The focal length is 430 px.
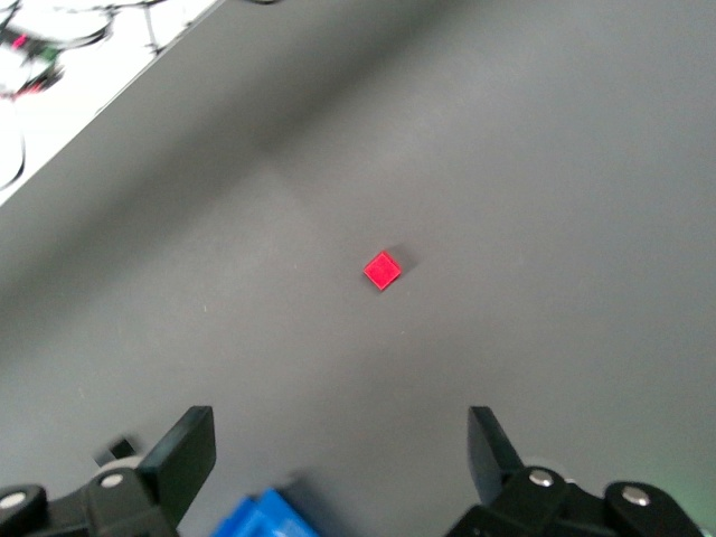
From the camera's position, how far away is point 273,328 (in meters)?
0.64

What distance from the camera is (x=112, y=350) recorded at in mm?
674

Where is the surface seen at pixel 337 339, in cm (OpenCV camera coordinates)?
(-3.4, 10.1, 63.2)

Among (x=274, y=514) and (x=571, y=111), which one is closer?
(x=571, y=111)

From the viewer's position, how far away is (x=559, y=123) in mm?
548

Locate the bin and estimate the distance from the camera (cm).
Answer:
(263, 517), 61.0 cm

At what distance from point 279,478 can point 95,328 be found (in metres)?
0.37

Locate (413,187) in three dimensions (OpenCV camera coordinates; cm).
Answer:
(7.0, -11.1, 58.1)

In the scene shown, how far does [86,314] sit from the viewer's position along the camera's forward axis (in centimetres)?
66.7

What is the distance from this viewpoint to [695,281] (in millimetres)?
566

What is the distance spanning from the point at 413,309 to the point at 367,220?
140 millimetres

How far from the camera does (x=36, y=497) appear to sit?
0.10 m

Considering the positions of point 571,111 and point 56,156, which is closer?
point 571,111

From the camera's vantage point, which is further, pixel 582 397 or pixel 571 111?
pixel 582 397

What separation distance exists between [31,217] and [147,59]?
0.30m

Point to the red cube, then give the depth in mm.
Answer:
(382,270), 575 mm

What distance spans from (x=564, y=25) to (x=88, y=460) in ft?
3.14

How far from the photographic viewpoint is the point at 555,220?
0.57 meters

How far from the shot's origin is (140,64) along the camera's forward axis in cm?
58.5
